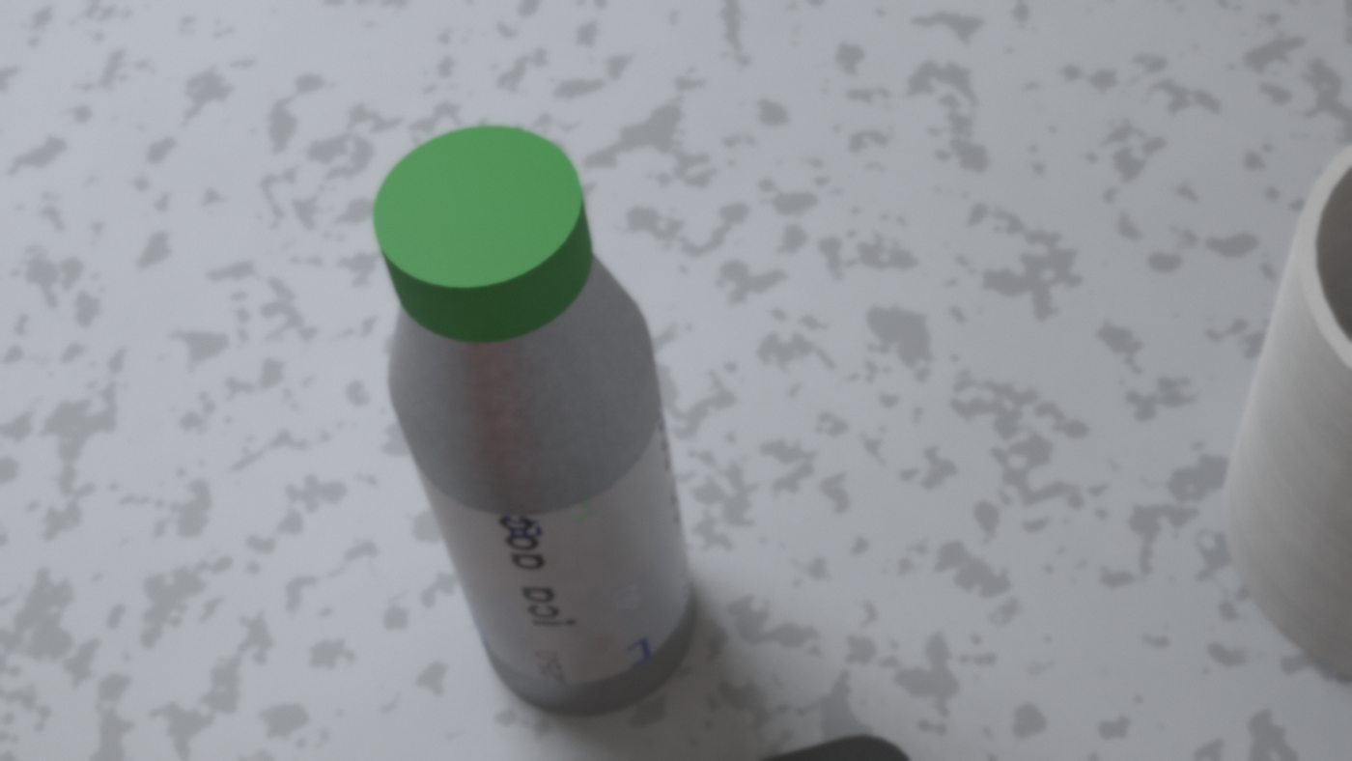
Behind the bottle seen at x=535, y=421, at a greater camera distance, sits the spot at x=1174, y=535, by 0.09 metres.
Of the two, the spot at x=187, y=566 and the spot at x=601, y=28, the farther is the spot at x=601, y=28.
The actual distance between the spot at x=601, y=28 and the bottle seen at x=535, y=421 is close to 0.20 metres.
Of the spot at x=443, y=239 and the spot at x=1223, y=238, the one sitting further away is the spot at x=1223, y=238.
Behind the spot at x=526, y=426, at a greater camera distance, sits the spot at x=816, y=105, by 0.16 metres.
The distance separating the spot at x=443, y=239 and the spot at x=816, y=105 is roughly 0.20 metres.
